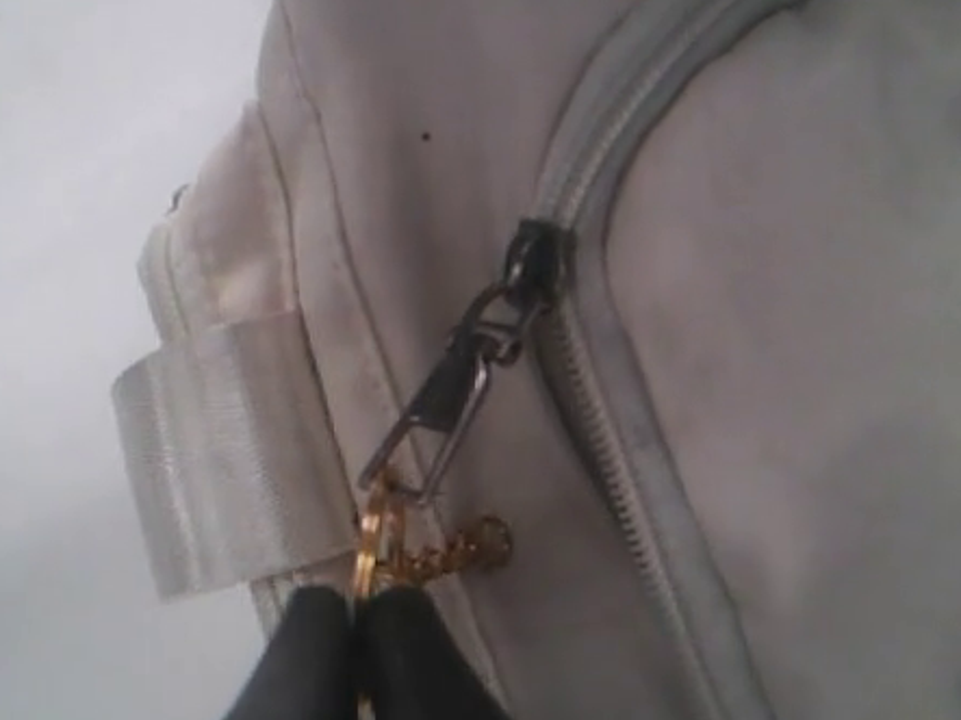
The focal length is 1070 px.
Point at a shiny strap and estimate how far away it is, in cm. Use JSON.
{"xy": [241, 493], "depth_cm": 16.4}
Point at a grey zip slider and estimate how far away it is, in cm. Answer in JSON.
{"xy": [536, 248], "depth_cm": 17.2}
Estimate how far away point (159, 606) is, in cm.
30.6
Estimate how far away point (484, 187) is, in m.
0.17
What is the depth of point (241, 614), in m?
0.30
